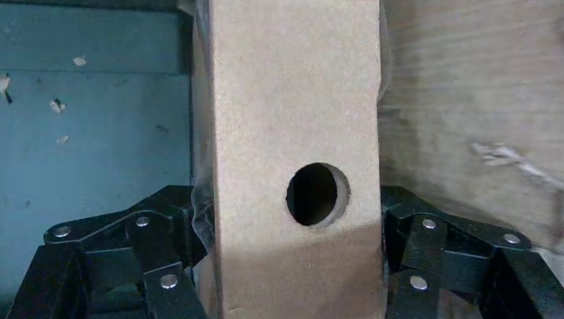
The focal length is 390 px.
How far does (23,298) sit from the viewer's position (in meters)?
0.080

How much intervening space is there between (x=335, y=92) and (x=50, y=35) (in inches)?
8.91

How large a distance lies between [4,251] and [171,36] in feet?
0.658

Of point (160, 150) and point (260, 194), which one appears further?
point (160, 150)

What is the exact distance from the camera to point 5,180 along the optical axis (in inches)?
10.67

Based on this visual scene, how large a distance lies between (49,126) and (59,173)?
35 mm

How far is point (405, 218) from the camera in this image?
0.393 feet

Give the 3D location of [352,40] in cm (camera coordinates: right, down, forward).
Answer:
(2.0, -3.5, 11.6)

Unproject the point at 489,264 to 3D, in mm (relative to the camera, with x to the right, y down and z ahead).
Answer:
(55, 28, 107)

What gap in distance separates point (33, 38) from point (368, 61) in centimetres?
23.6

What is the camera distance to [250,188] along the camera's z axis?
110 millimetres

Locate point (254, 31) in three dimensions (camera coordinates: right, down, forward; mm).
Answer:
(-8, -35, 107)

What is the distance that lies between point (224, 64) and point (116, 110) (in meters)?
0.208

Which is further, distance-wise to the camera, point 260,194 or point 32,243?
point 32,243

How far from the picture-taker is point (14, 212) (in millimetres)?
276

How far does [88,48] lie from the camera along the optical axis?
0.261 meters

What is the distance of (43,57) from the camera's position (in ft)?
0.831

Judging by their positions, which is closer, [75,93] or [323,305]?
[323,305]

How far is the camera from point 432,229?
11.3cm

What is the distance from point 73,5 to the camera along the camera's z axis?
0.250 m

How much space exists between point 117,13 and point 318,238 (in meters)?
0.227
